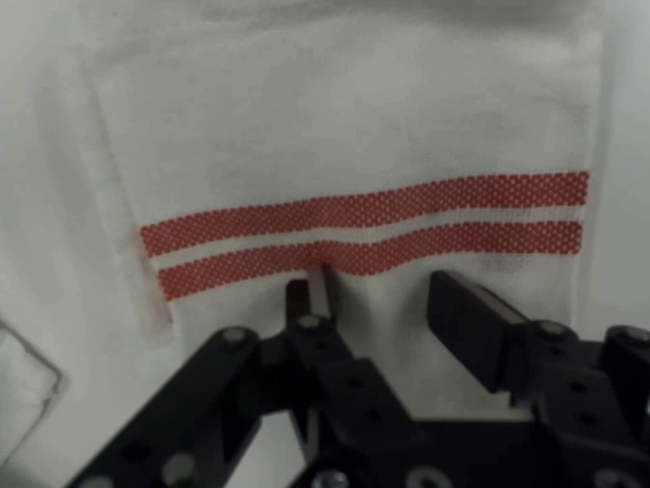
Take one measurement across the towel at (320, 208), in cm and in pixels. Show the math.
Actual size ≈ 16.2 cm
Edge pixels: (105, 208), (583, 208)
Size in pixels = 583 − 105 = 478 px
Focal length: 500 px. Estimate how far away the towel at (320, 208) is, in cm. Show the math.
Distance from the camera = focal length × actual size / size in pixels = 500 × 16.2 / 478 = 16.9 cm
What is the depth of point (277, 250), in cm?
17.5
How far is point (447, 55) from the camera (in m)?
0.154
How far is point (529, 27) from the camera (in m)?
0.150
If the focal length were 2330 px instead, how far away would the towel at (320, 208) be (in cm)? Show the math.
Distance from the camera = focal length × actual size / size in pixels = 2330 × 16.2 / 478 = 79.0 cm
